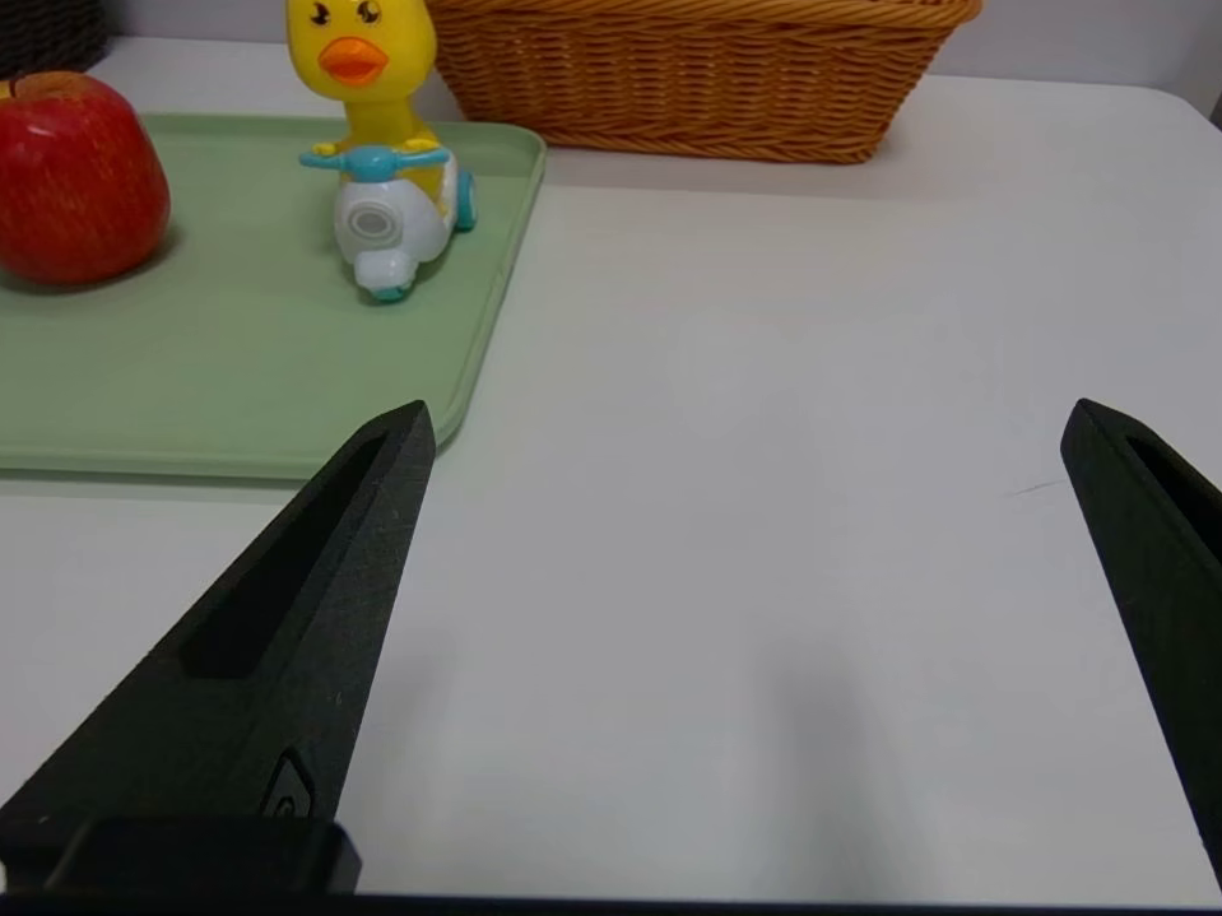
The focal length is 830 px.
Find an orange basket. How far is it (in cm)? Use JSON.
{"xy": [772, 79], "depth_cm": 40.6}
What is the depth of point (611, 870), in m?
0.18
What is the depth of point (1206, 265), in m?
0.38
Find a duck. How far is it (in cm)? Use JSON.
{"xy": [358, 38], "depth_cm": 28.1}
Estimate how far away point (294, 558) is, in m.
0.09
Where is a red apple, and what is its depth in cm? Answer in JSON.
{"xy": [31, 147], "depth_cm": 29.5}
